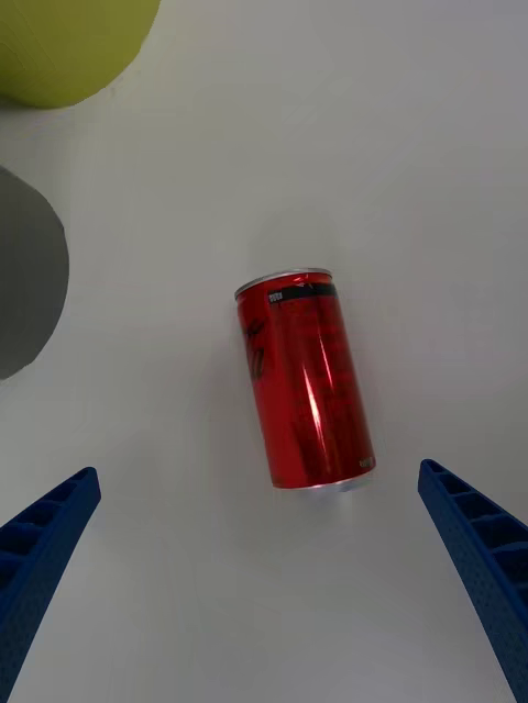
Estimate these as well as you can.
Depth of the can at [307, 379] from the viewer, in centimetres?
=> Estimated at 19.8cm.
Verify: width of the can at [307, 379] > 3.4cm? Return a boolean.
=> true
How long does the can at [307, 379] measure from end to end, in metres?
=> Looks like 0.100m.
